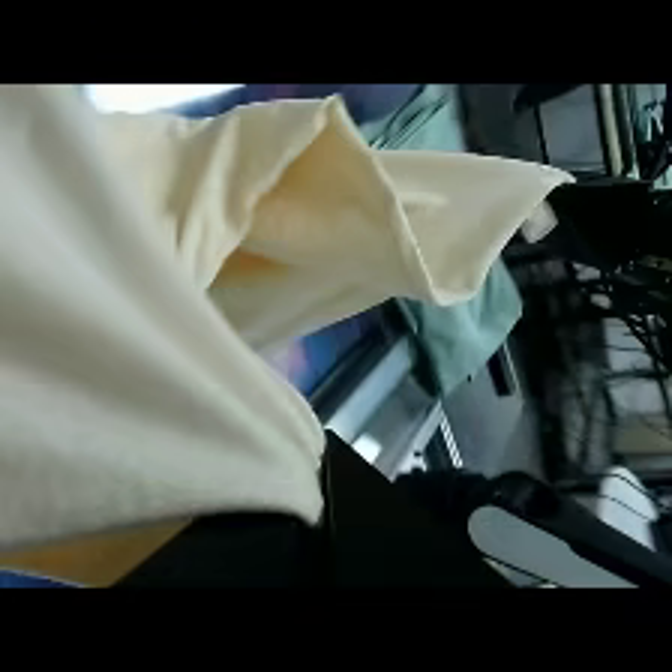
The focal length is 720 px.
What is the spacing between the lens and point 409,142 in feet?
2.66

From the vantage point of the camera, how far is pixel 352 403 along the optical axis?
0.77 meters

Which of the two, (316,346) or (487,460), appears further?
(487,460)

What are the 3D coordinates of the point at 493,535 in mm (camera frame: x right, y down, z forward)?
(165, 172, 659)

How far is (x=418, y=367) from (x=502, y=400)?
0.29 m

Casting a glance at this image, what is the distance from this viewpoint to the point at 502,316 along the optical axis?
96.5 centimetres

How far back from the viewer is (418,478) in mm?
759

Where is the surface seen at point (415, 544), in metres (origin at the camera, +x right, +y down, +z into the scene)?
(0.017, 0.034, 0.123)

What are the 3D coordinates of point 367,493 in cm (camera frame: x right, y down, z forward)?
(1.0, 2.8, 13.9)

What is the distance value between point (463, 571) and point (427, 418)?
0.78 meters

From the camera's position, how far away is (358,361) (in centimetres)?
79.0

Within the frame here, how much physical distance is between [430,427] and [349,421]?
0.541 feet

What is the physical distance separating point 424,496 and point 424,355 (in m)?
0.23

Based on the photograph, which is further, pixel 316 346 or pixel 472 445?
pixel 472 445

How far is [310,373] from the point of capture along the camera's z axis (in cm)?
71.2

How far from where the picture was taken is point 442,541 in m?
0.12

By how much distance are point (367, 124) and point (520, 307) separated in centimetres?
33.9

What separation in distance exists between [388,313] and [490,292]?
6.60 inches

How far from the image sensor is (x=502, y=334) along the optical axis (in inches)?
38.34

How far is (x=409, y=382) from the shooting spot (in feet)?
2.90
